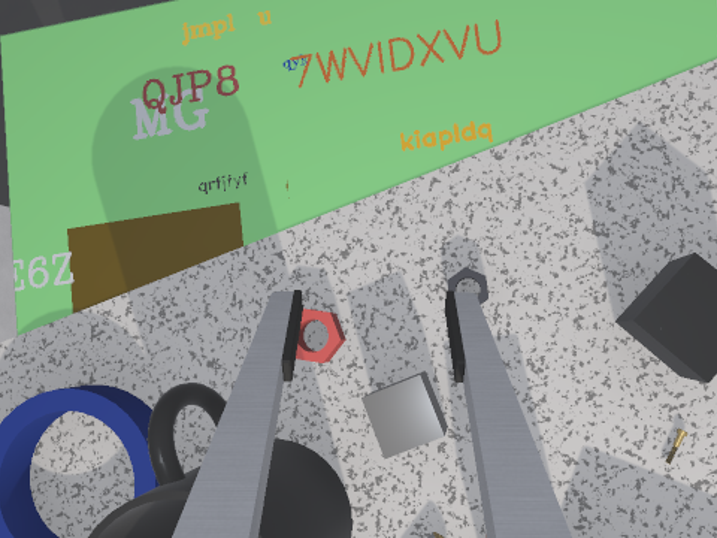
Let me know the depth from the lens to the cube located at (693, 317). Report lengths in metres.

The cube located at (693, 317) sits about 0.270 metres away.

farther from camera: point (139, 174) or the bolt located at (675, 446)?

The farther one is point (139, 174).

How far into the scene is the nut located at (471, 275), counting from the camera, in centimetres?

Close to 31.8 centimetres.

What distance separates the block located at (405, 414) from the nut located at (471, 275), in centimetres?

Approximately 7.5 centimetres.

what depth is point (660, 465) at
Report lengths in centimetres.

Close to 30.4 centimetres.

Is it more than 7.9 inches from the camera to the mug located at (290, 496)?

Yes.

